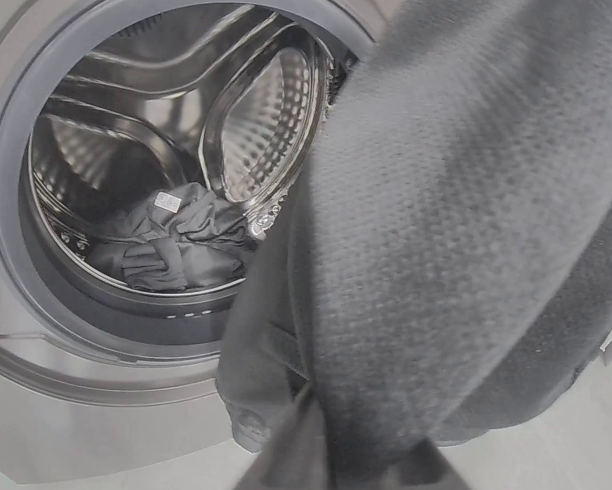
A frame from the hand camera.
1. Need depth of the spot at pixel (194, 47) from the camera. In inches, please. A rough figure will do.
13
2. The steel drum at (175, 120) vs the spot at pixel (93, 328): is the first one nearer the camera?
No.
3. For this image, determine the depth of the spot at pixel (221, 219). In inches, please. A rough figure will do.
16
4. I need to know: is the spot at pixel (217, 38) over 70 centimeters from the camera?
No.
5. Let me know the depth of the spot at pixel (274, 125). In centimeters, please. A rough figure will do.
49
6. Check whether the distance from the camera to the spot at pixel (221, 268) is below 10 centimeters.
No.
